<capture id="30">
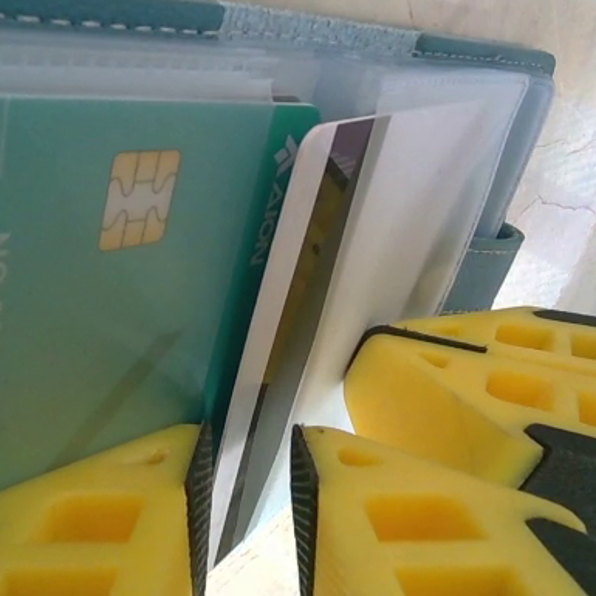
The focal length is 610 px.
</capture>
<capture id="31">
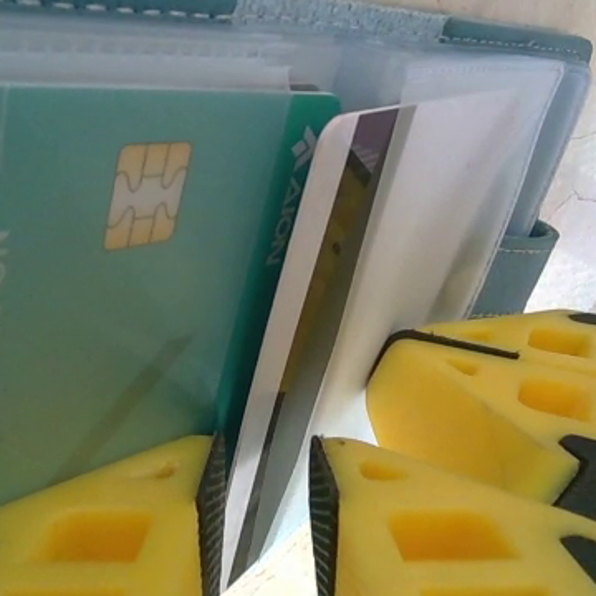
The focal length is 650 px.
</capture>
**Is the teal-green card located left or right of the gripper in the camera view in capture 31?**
left

